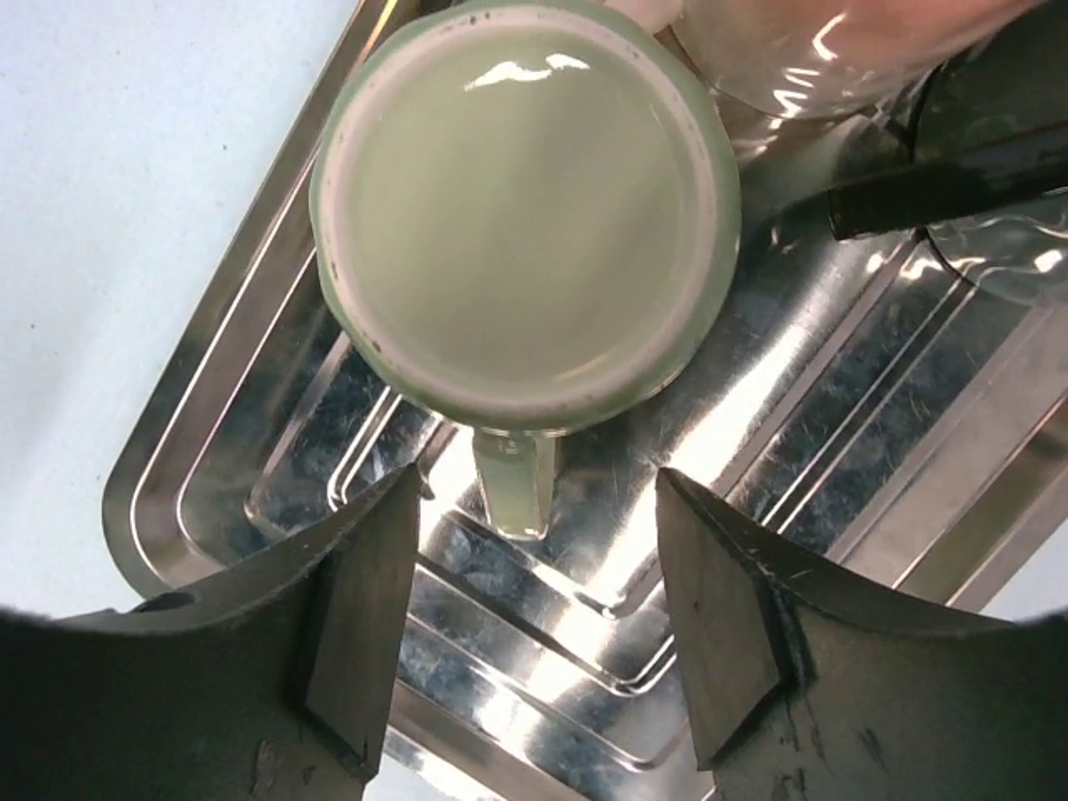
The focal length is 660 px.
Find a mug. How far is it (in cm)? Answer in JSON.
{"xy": [524, 179], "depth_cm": 11.5}
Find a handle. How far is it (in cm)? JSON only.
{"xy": [518, 463], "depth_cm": 14.3}
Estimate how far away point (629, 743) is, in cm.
23.2
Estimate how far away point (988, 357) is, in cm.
19.5
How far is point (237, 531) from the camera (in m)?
0.230
